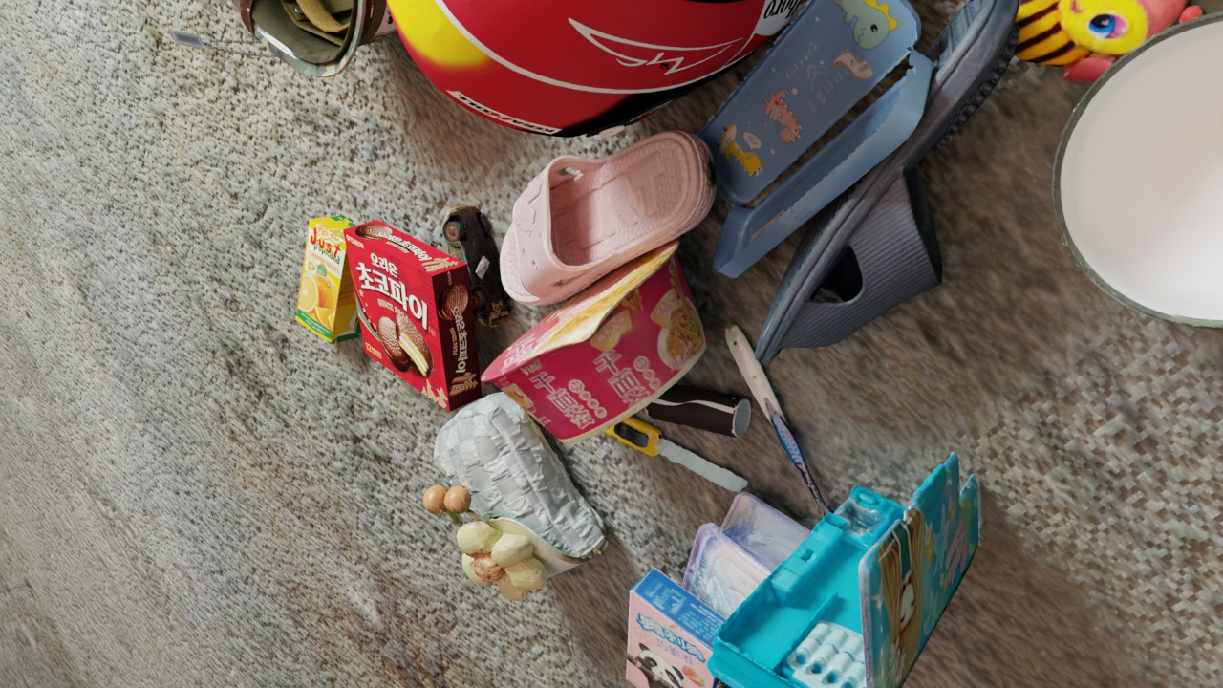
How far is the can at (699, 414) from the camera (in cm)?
69.3
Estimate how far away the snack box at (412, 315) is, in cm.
81.0
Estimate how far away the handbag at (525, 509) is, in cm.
77.8
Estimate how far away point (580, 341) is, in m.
0.618
